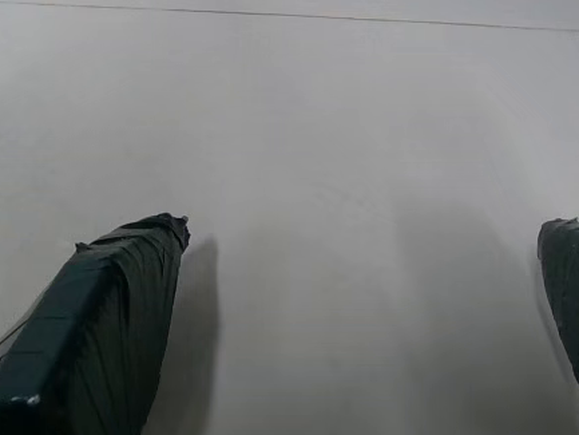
In this photo, of point (194, 339) and point (190, 182), the one closer to the camera is point (194, 339).
The range from the camera to point (412, 51) is eight inches.
The depth at point (440, 216) is five inches.
As the crow flies, point (194, 339) to point (412, 51) is six inches.
From where the picture was taken, point (492, 59) is about eight inches away.
Relative to the camera, point (282, 129) sits at a depth of six inches.
The Euclidean distance from point (190, 182) to point (492, 59) measures five inches.
The direct distance between point (345, 196) and point (440, 216) works out to one inch.
